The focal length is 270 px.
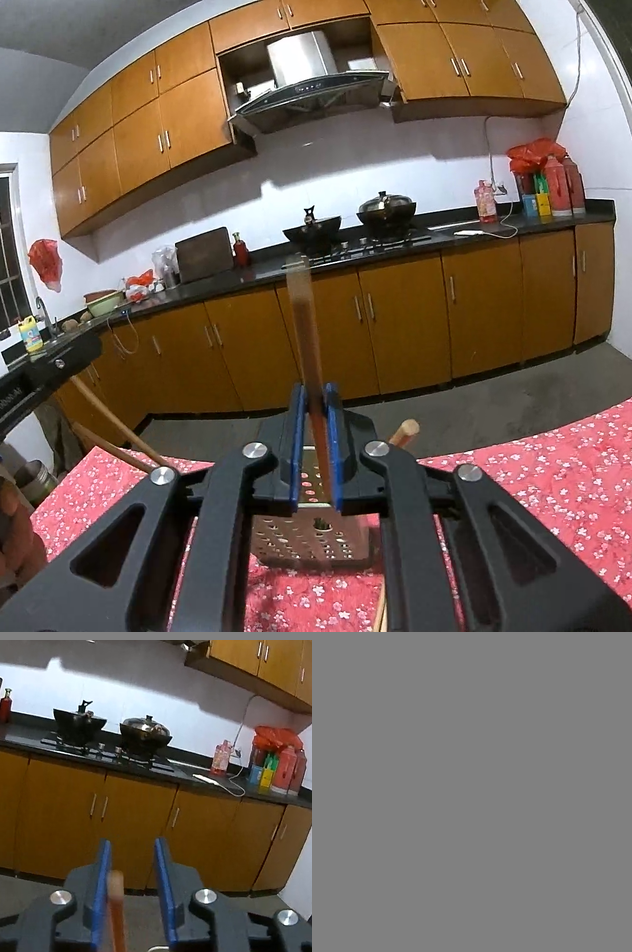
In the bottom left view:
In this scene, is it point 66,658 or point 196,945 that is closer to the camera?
point 196,945

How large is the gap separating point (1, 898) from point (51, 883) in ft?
1.073

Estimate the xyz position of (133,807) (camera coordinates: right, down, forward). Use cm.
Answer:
(-11.3, 6.0, 137.2)

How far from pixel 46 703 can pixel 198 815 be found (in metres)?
1.196

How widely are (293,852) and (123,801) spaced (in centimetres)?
135.2

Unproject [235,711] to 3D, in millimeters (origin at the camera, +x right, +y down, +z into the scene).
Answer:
(633, -650, 1986)

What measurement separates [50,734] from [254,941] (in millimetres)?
1656

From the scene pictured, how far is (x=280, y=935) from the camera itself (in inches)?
2.62

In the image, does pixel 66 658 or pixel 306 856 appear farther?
pixel 306 856

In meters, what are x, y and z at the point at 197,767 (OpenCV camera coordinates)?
(0.304, -0.207, 1.963)

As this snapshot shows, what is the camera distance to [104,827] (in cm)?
136.6

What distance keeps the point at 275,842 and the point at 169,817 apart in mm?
832

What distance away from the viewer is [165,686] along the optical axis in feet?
5.868

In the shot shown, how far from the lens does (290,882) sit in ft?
6.182

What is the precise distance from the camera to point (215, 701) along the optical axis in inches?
75.50

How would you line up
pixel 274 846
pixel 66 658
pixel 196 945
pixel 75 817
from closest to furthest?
pixel 196 945, pixel 75 817, pixel 66 658, pixel 274 846

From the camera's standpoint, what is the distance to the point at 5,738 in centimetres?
115.3

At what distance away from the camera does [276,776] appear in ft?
6.131

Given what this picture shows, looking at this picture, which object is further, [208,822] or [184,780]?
[208,822]

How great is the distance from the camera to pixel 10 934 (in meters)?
0.065

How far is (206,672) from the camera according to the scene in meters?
1.812

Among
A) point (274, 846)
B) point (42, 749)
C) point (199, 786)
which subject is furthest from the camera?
point (274, 846)

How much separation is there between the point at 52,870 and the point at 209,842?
91.3 cm
